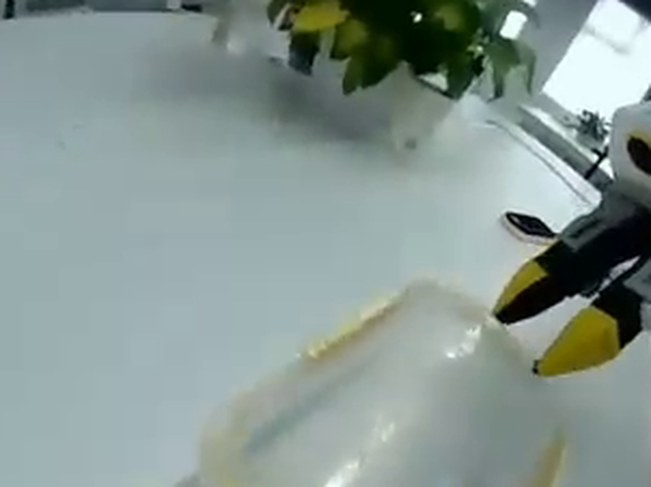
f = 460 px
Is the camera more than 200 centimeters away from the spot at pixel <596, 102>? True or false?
True.
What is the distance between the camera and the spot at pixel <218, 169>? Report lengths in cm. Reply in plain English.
I'd estimate 40.2 centimeters.
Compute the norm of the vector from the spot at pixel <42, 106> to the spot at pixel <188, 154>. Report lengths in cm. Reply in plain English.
It's about 17.7 centimeters.
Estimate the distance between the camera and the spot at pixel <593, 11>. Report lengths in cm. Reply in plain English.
It's roughly 387.0 centimeters from the lens.
